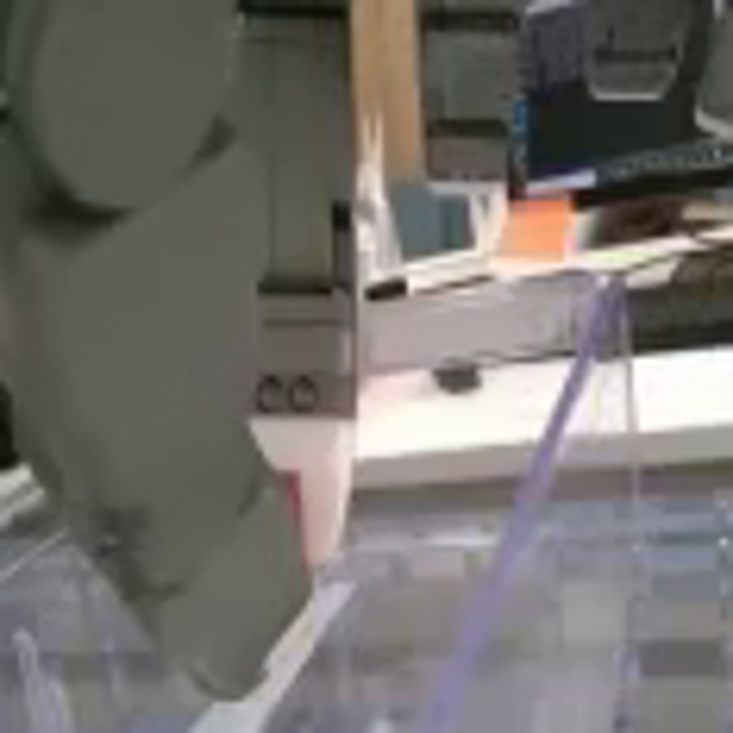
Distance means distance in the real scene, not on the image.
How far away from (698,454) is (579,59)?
487mm

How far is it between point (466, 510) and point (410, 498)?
19 mm

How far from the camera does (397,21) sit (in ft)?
9.195

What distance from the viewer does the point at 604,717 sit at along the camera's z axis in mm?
160

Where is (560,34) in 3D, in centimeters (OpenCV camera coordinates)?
(21.3, -27.4, 93.5)

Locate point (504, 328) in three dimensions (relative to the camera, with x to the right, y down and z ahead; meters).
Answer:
(0.041, -0.008, 0.255)

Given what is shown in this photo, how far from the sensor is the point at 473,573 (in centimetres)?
25.9

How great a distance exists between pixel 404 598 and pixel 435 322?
64 millimetres

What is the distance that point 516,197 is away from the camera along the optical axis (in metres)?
0.972

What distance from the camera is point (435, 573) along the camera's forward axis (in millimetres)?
264

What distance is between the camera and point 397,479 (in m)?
0.276

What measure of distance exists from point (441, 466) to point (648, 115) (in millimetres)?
715

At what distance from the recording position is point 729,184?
0.857 m

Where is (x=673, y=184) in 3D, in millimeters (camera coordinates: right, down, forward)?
(322, -143, 883)

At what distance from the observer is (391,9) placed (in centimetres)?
280.6

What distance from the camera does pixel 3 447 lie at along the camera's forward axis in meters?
0.835
